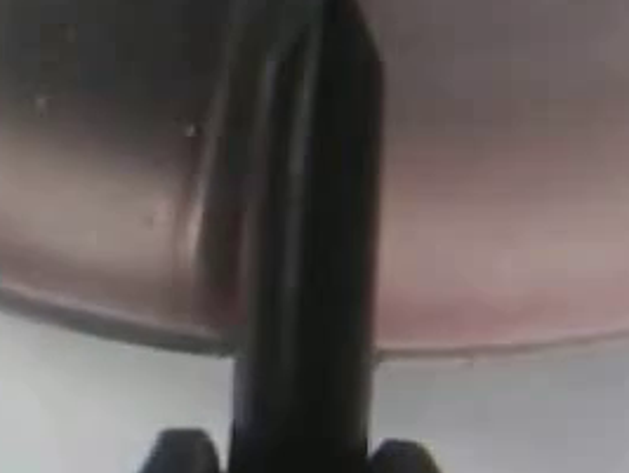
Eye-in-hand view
Query: quick q: pixel column 111, row 309 under 0.2 m from the cam? (yes/no)
Result: Yes
Query: How much more distant from the viewpoint is pixel column 389, row 314 than pixel column 274, row 248? Round it.
Result: 0.02 m
Query: Report the depth value at pixel column 50, row 372. Round it.
Result: 0.15 m
Query: how far away is pixel column 215, row 255 from the camera in this shot
Round it.
Result: 0.13 m
Query: Please compute the straight-line distance between pixel column 111, row 309 and pixel column 50, row 372. Round it.
Result: 0.02 m
Query: How far away does pixel column 128, row 154 sit from the point where this was shot? Round it.
Result: 0.13 m
